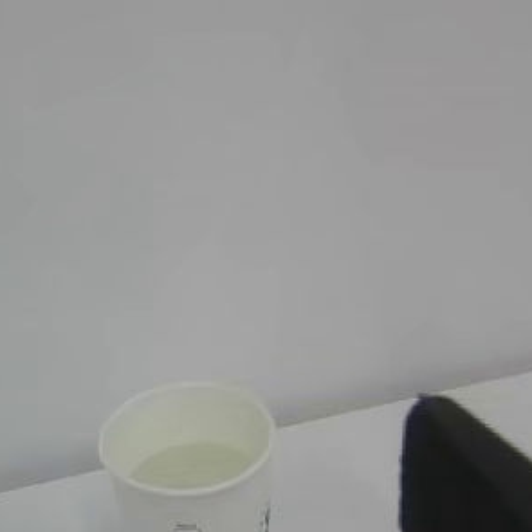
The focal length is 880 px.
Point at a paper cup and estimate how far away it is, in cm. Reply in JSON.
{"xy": [183, 449], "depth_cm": 47.1}
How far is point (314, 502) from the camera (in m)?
0.55
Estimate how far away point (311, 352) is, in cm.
61.8
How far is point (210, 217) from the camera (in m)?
0.55
